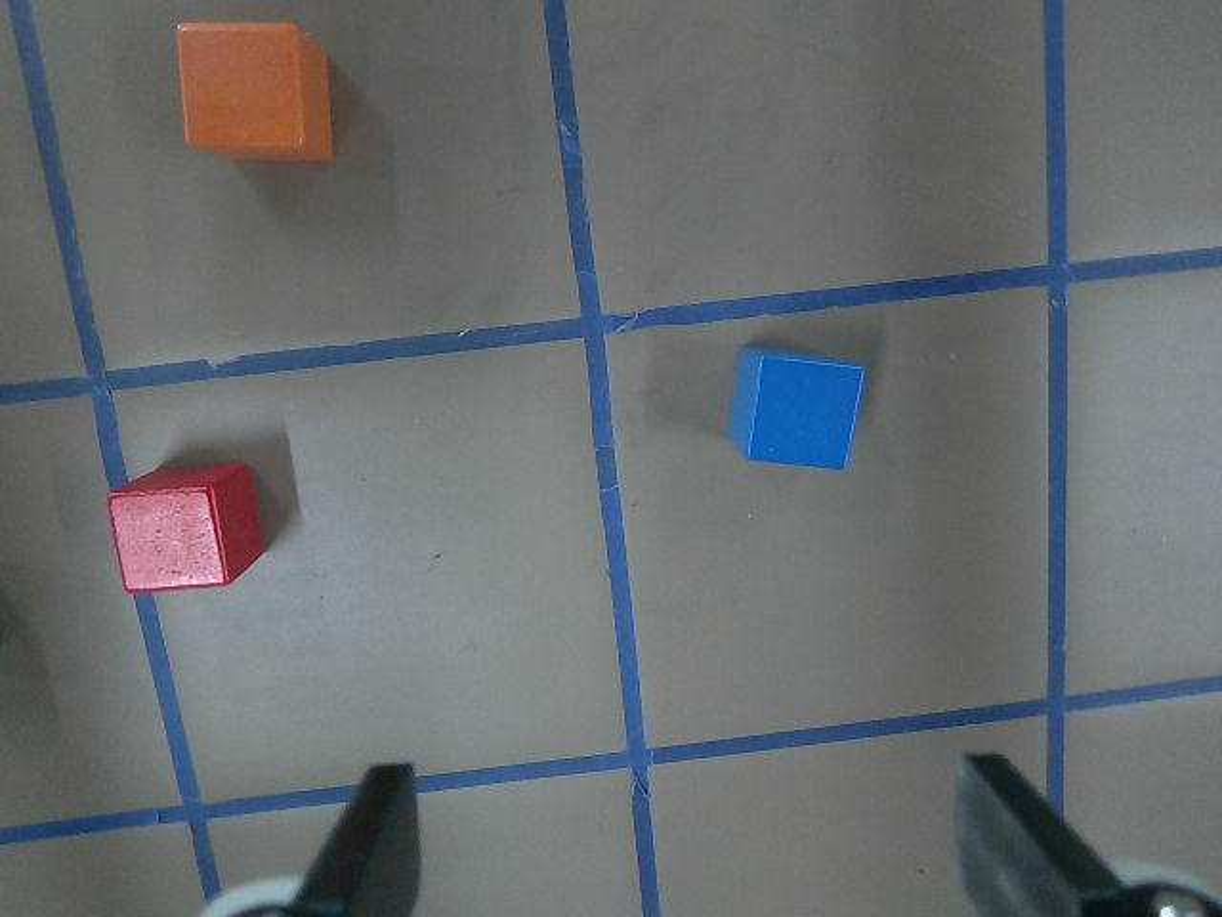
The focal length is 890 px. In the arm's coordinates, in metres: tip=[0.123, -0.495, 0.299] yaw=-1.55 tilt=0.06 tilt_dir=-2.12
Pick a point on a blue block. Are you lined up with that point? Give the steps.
Blue block: pixel (795, 400)
Where the gripper would land: (612, 488)
Offset right in the image ≈ 0.083 m
Offset up in the image ≈ 0.047 m
Image right, in the arm's axes = (cos(yaw), sin(yaw)) = (cos(-1.55), sin(-1.55)) = (0.021, -1.000)
Image up, in the arm's axes = (-sin(yaw), cos(yaw)) = (1.000, 0.021)
Move = offset right · image right + offset up · image up = 0.083 · (0.021, -1.000) + 0.047 · (1.000, 0.021) = (0.049, -0.082) m
Target = tip + move = (0.123, -0.495) + (0.049, -0.082) = (0.172, -0.577) m
Distance to move = √(0.049² + (-0.082)²) = 0.096 m
Lined up (within 0.02 m)? 0.096 ≥ 0.02, so no
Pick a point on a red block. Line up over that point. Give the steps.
Red block: pixel (184, 524)
Where the gripper would land: (612, 488)
Offset right in the image ≈ -0.197 m
Offset up in the image ≈ -0.003 m
Image right, in the arm's axes = (cos(yaw), sin(yaw)) = (cos(-1.55), sin(-1.55)) = (0.021, -1.000)
Image up, in the arm's axes = (-sin(yaw), cos(yaw)) = (1.000, 0.021)
Move = offset right · image right + offset up · image up = -0.197 · (0.021, -1.000) + (-0.003) · (1.000, 0.021) = (-0.007, 0.197) m
Target = tip + move = (0.123, -0.495) + (-0.007, 0.197) = (0.116, -0.298) m
Distance to move = √((-0.007)² + 0.197²) = 0.197 m
Lined up to begin with (within 0.02 m)? 0.197 ≥ 0.02, so no
